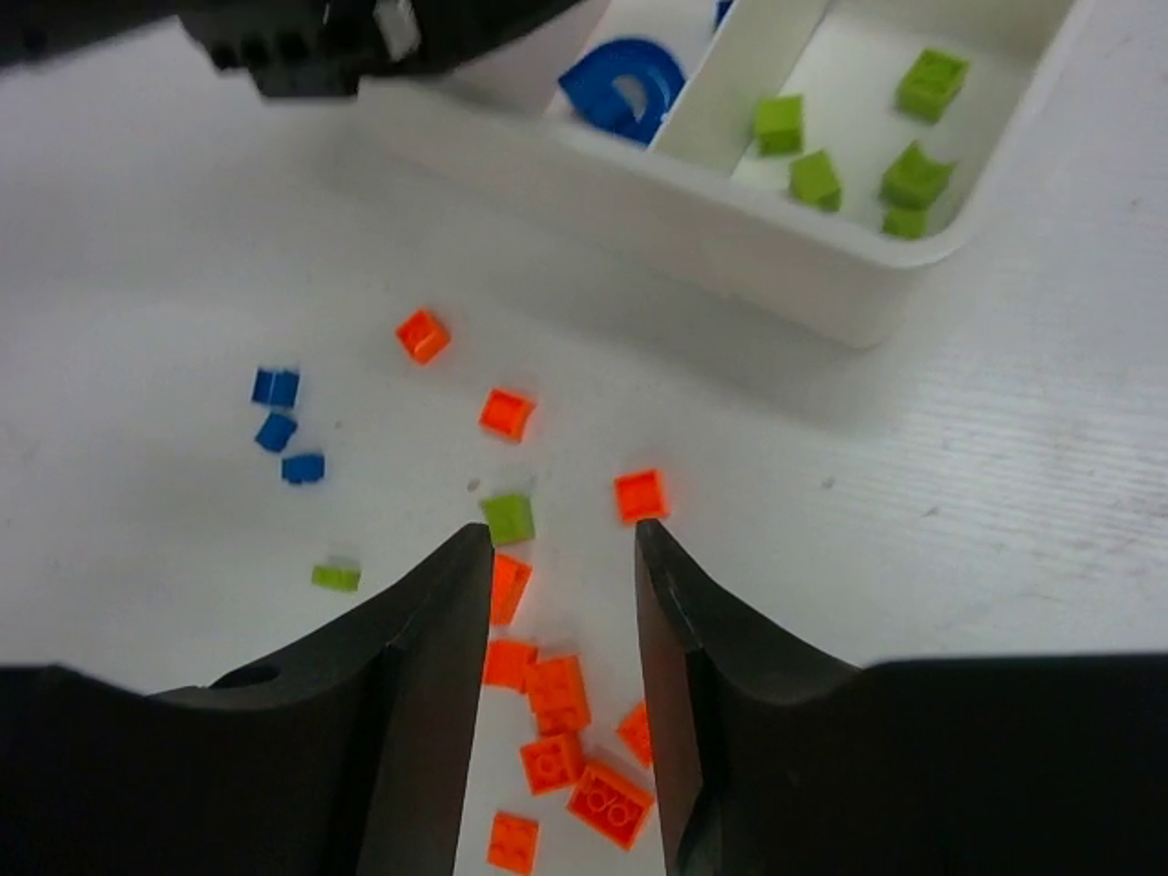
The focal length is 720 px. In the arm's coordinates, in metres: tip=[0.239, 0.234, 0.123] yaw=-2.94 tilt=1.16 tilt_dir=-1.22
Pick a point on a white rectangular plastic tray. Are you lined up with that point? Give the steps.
White rectangular plastic tray: at (699, 208)
Going straight down, the gripper lands at: (671, 574)
Gap right in the picture ≈ 0.028 m
Gap up in the picture ≈ 0.084 m
Picture right, in the arm's axes = (cos(yaw), sin(yaw)) = (cos(-2.94), sin(-2.94)) = (-0.980, -0.200)
Picture up, in the arm's axes = (-sin(yaw), cos(yaw)) = (0.200, -0.980)
Move = gap right × picture right + gap up × picture up = 0.028 × (-0.980, -0.200) + 0.084 × (0.200, -0.980) = (-0.011, -0.088) m
Target = tip + move = (0.239, 0.234) + (-0.011, -0.088) = (0.228, 0.146) m
Length of the move = √((-0.011)² + (-0.088)²) = 0.089 m
Lined up (within 0.02 m)? 0.089 ≥ 0.02, so no
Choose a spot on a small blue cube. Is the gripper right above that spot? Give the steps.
Small blue cube: at (278, 429)
Going straight down, the gripper lands at: (671, 574)
Gap right in the picture ≈ -0.165 m
Gap up in the picture ≈ 0.064 m
Picture right, in the arm's axes = (cos(yaw), sin(yaw)) = (cos(-2.94), sin(-2.94)) = (-0.980, -0.200)
Picture up, in the arm's axes = (-sin(yaw), cos(yaw)) = (0.200, -0.980)
Move = gap right × picture right + gap up × picture up = -0.165 × (-0.980, -0.200) + 0.064 × (0.200, -0.980) = (0.175, -0.030) m
Target = tip + move = (0.239, 0.234) + (0.175, -0.030) = (0.414, 0.204) m
Length of the move = √(0.175² + (-0.030)²) = 0.178 m
Lined up (within 0.02 m)? 0.178 ≥ 0.02, so no
